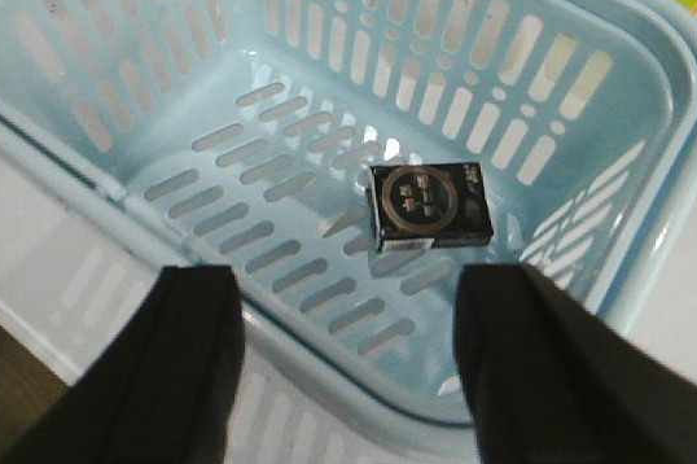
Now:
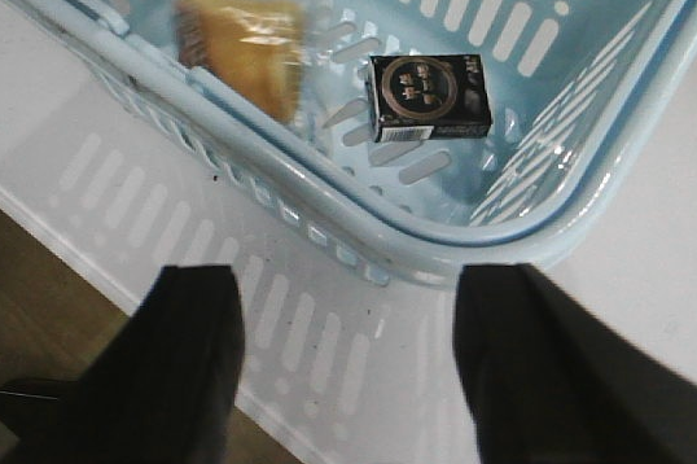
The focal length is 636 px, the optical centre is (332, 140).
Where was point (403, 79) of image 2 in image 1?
[403, 190]
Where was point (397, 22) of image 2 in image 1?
[396, 126]
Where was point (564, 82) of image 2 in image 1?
[566, 196]
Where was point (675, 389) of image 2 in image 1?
on the gripper
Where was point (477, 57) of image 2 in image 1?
[476, 166]
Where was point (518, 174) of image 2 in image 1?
hidden
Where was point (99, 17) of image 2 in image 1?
[97, 185]
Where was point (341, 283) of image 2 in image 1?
hidden
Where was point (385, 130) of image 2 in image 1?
[386, 242]
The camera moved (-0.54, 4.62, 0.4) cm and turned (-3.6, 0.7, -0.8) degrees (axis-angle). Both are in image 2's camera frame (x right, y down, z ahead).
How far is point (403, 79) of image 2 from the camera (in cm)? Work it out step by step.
Match in image 1: (403, 190)
Lens distortion: small
With the camera's turn undone = (403, 190) rotated by (3.6, -0.7, 0.8) degrees = (395, 151)
Parallax in y = 151 − 79 = 72 px
Pixels from centre = 151 − 140 = 11 px
Depth = (focal length × move down − pixels from centre × move ahead) / parallax = (636 × 4.62 − 11 × 0.4) / 72 = (2938.32 − 4.4) / 72 = 2933.92 / 72 = 40.7 cm
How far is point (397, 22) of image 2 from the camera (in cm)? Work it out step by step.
Match in image 1: (396, 126)
Lens distortion: small
With the camera's turn undone = (396, 126) rotated by (3.6, -0.7, 0.8) degrees = (389, 87)
Parallax in y = 87 − 22 = 65 px
Pixels from centre = 87 − 140 = -53 px
Depth = (focal length × move down − pixels from centre × move ahead) / parallax = (636 × 4.62 − (-53) × 0.4) / 65 = (2938.32 − (-21.2)) / 65 = 2959.52 / 65 = 45.5 cm
